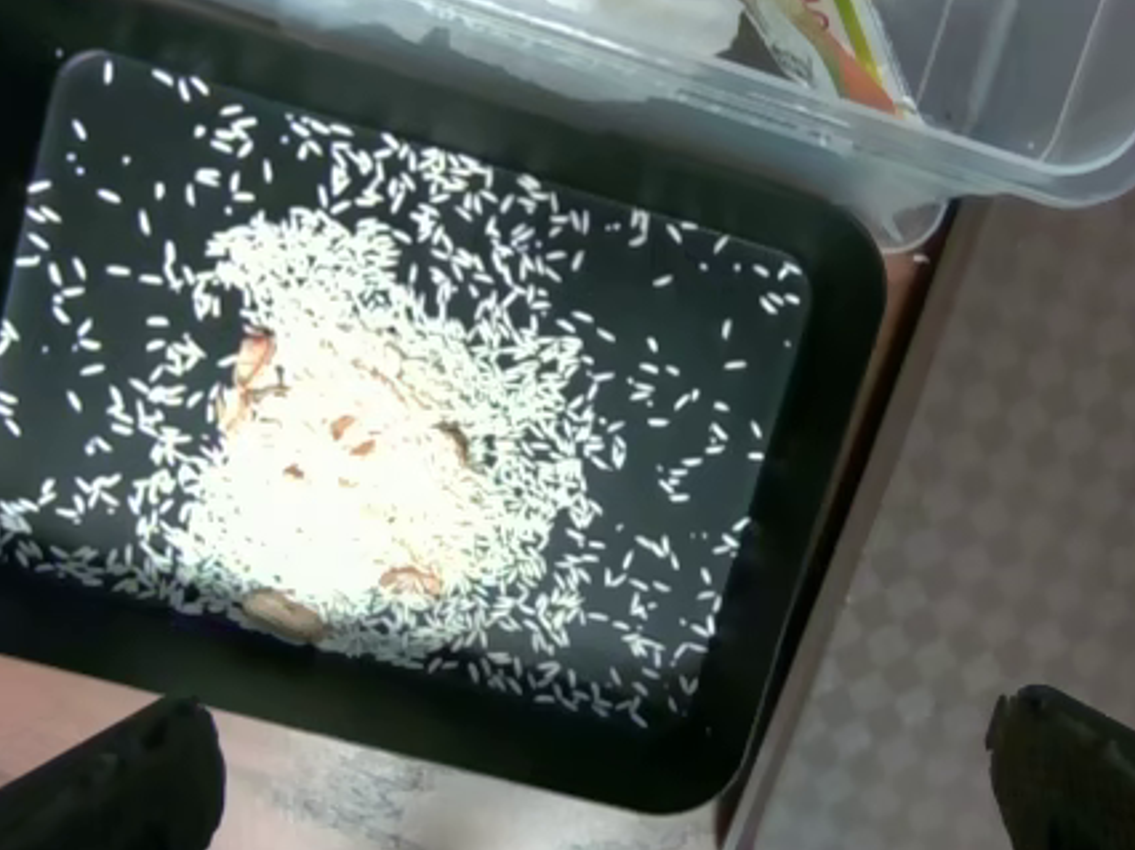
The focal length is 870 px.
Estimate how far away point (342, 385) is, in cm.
28.0
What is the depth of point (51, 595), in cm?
28.0
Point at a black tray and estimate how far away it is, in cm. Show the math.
Position in the image: (22, 17)
Edges: (276, 718), (431, 84)
Apparent size = sqrt((431 - 276)^2 + (718 - 84)^2) = 653 px
True size ≈ 19.6 cm
Distance = focal length * true size / apparent size = 870 * 19.6 / 653 = 26.1 cm
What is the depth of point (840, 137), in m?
0.185
